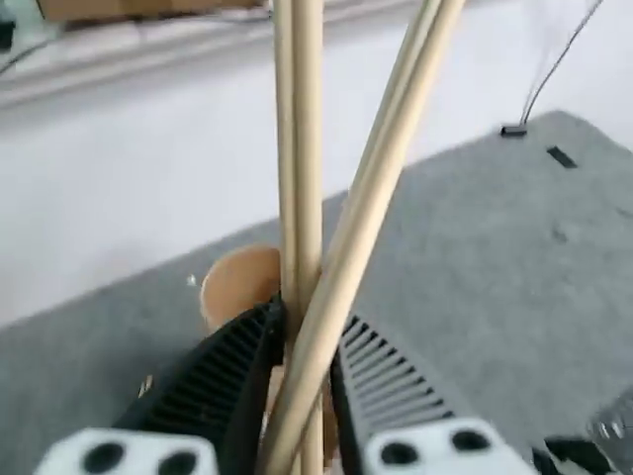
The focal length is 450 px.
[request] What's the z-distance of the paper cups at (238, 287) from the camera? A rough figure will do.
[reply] 31 centimetres
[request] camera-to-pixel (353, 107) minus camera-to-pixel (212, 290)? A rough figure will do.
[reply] 26 centimetres
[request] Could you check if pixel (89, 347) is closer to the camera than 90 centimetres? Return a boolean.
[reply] true
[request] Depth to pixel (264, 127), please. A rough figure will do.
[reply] 50 centimetres
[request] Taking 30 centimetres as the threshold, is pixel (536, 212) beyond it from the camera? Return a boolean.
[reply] true
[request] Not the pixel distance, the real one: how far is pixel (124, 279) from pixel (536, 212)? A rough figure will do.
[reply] 52 centimetres
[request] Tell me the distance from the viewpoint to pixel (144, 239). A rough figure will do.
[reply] 52 centimetres
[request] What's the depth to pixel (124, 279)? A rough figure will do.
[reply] 54 centimetres
